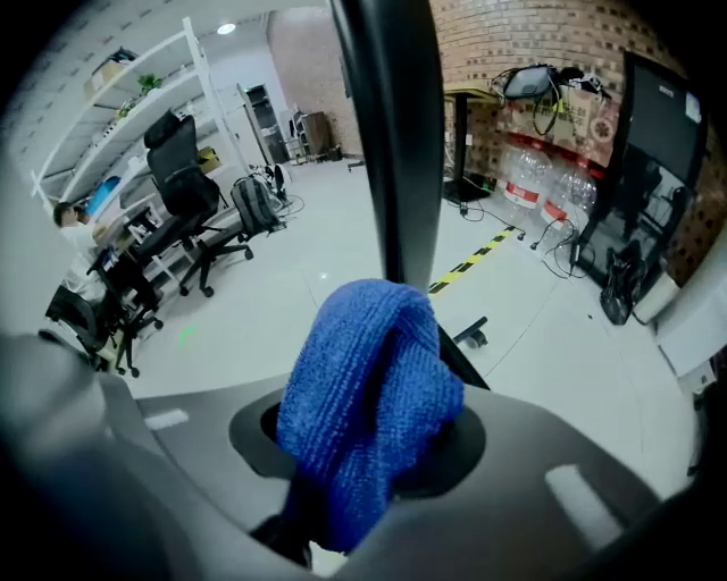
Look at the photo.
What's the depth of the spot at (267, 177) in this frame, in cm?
154.9 centimetres from the camera.
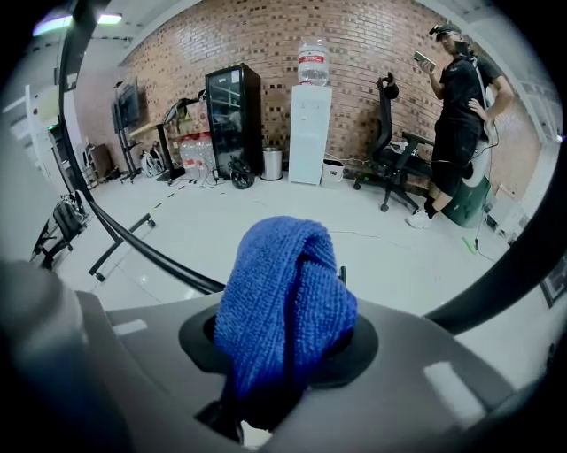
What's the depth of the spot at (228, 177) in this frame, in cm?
126.7 centimetres from the camera.
